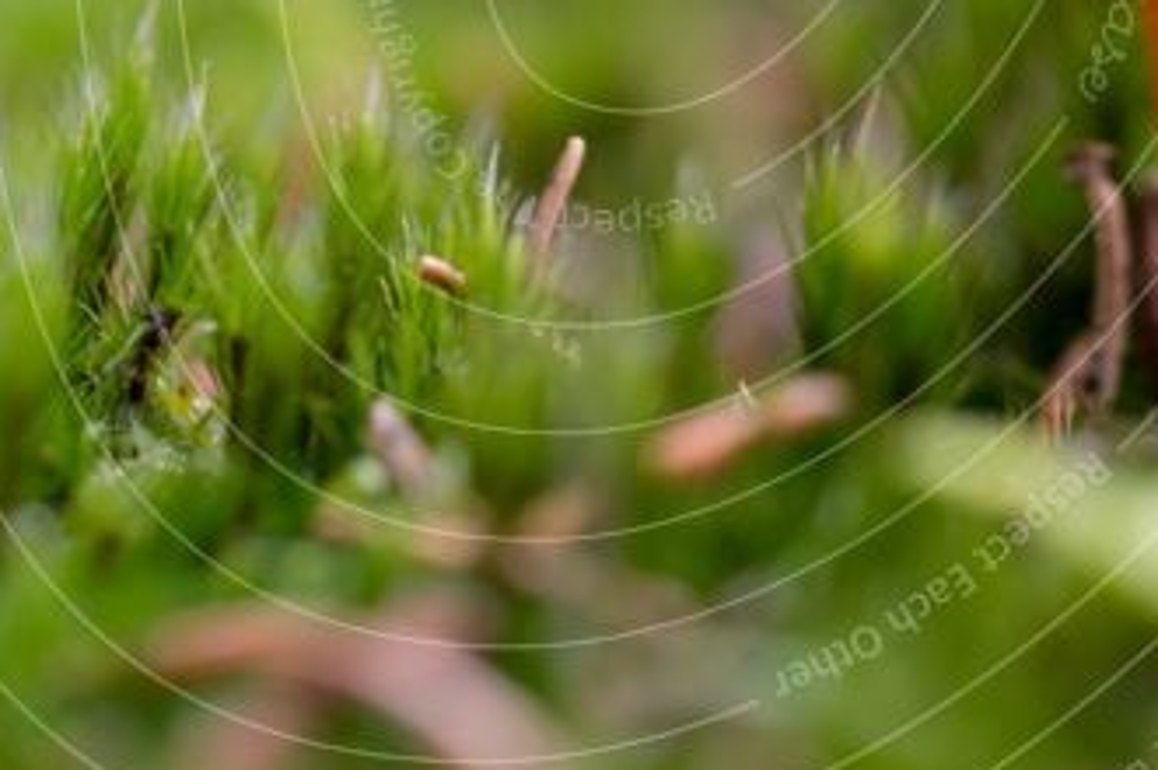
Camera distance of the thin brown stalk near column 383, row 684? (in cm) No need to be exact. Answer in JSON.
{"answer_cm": 12}
